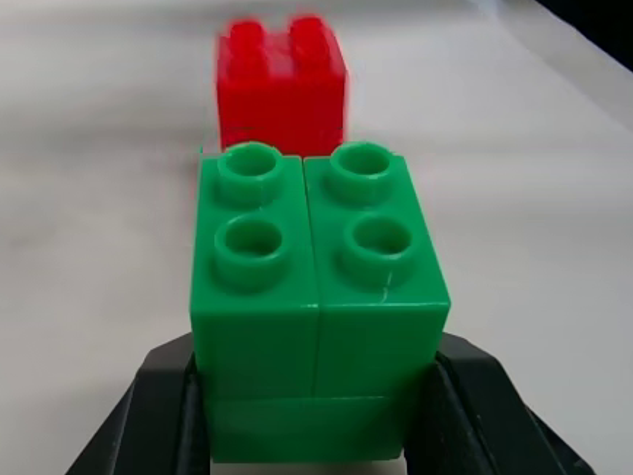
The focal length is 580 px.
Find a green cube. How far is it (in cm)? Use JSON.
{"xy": [254, 283], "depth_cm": 7.3}
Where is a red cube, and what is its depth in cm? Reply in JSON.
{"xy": [280, 79], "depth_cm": 13.2}
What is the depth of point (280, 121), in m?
0.140
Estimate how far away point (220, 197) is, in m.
0.088
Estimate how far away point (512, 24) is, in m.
0.255
